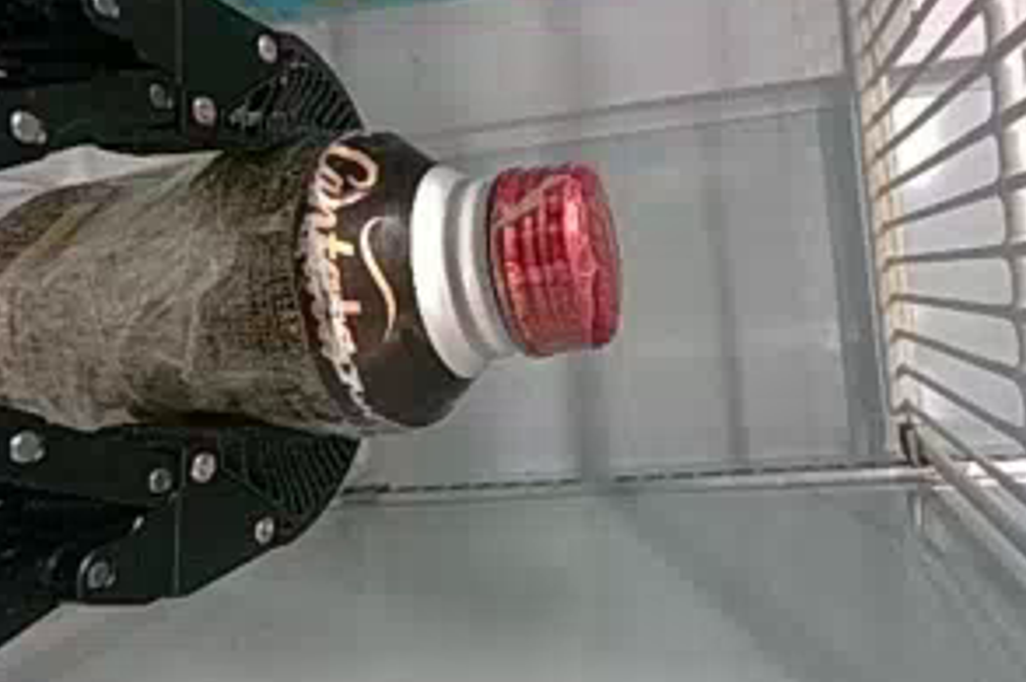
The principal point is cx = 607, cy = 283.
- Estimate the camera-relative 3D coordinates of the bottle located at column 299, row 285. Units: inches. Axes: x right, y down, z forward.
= [-2.1, 0.0, 5.3]
